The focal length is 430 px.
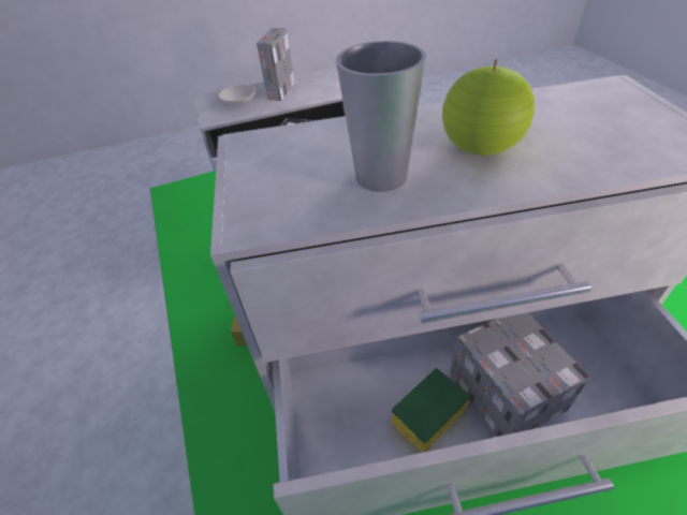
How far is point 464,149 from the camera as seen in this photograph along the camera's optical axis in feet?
1.35

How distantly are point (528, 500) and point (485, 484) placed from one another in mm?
50

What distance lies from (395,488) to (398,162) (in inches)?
12.09

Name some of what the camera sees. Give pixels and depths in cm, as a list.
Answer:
- cup (381, 108): 33.0 cm
- sponge (429, 409): 52.3 cm
- box (516, 373): 49.4 cm

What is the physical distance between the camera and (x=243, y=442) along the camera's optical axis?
1.832ft

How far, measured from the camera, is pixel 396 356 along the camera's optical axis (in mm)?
619

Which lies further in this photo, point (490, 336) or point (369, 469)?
point (490, 336)

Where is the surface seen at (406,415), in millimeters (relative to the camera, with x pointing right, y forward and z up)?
(76, 519, -192)

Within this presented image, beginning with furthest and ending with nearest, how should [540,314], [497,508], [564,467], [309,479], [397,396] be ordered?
[540,314]
[397,396]
[564,467]
[497,508]
[309,479]

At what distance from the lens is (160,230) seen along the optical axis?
88.0cm

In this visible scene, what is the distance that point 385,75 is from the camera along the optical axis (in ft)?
1.02

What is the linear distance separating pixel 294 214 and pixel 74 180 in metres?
2.52

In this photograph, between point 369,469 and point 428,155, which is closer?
point 369,469

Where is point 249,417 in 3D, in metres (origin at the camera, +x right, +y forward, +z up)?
(-0.128, 0.582, -0.218)

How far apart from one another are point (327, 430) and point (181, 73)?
100.22 inches

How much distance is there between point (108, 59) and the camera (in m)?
2.36

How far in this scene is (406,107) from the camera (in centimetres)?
33.6

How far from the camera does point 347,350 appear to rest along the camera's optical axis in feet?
1.95
